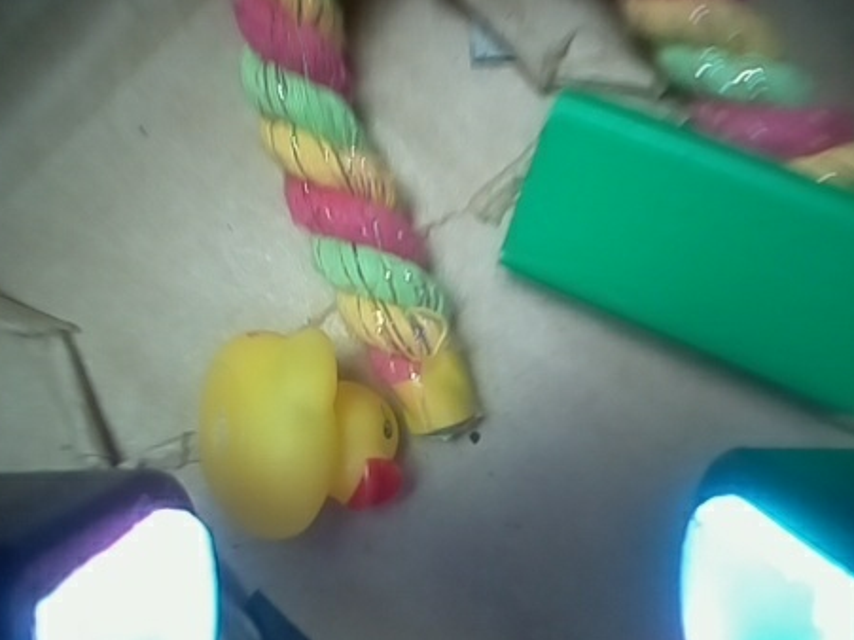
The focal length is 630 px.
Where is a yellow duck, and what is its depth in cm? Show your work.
Location: (294, 436)
Endpoints: (201, 460), (376, 395)
Span in pixels = sqrt((376 - 201)^2 + (460 - 395)^2) = 187 px
True span ≈ 2.9 cm
Distance = focal length * true span / span in pixels = 630 * 2.9 / 187 = 9.8 cm
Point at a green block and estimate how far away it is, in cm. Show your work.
Location: (782, 275)
Endpoints: (693, 347), (772, 164)
Span in pixels = sqrt((772 - 693)^2 + (347 - 164)^2) = 199 px
True span ≈ 2.9 cm
Distance = focal length * true span / span in pixels = 630 * 2.9 / 199 = 9.2 cm
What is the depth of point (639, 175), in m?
0.091
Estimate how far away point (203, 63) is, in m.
0.118
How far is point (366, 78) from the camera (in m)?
0.115
